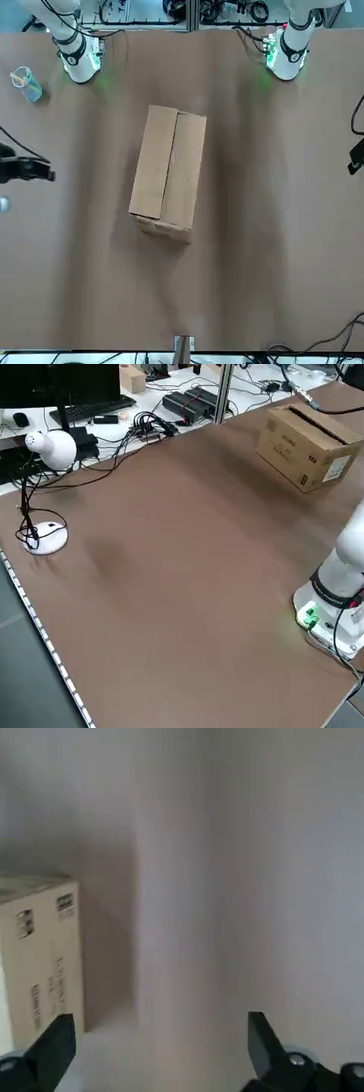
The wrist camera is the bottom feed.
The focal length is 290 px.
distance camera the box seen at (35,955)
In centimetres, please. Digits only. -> 43.6
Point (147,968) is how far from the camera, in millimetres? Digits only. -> 560
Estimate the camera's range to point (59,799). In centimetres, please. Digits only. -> 50.5
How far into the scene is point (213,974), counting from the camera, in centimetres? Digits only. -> 53.9
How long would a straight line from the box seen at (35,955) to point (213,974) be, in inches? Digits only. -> 11.8
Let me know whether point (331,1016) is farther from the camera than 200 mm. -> Yep.
